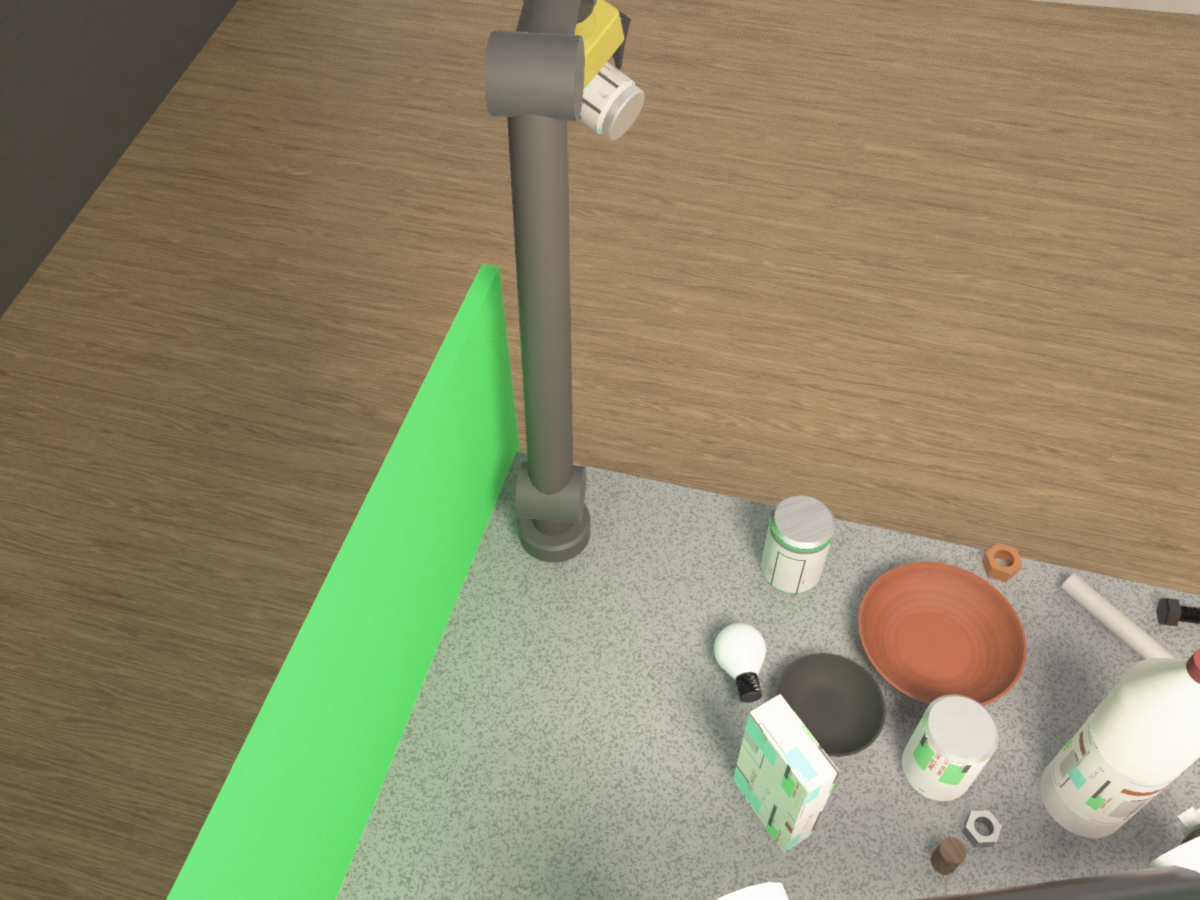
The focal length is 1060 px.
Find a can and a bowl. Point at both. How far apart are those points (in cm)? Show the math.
Can: at (797, 543), depth ≈ 119.9 cm
Bowl: at (834, 702), depth ≈ 119.3 cm
Offset across the image ≈ 18.3 cm
Depth offset = 119.9 − 119.3 = 0.6 cm
Total distance = √(offset across the image² + depth offset²) = √(18.3² + 0.6²) = 18.3 cm
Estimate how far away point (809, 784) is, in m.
0.961
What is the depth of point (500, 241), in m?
3.008
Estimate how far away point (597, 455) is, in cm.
253.5
